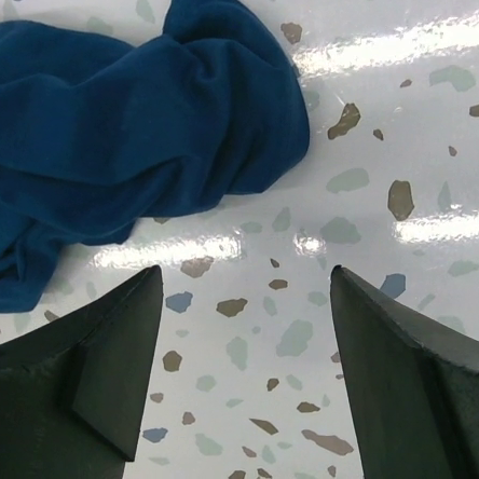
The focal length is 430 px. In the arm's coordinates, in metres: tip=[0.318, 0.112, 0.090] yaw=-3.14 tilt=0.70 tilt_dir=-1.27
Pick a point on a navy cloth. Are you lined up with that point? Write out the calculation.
Navy cloth: pixel (44, 136)
Spot straight below the gripper: (283, 229)
Error right in the image: about -0.084 m
Error up in the image: about 0.048 m
Image right, in the arm's axes = (cos(yaw), sin(yaw)) = (cos(-3.14), sin(-3.14)) = (-1.000, -0.002)
Image up, in the arm's axes = (-sin(yaw), cos(yaw)) = (0.002, -1.000)
Move = error right * image right + error up * image up = -0.084 * (-1.000, -0.002) + 0.048 * (0.002, -1.000) = (0.084, -0.048) m
Goal = tip + move = (0.318, 0.112) + (0.084, -0.048) = (0.402, 0.064) m
Length of the move = sqrt(0.084^2 + (-0.048)^2) = 0.097 m
Lined up (within 0.02 m)? 0.097 >= 0.02, so no
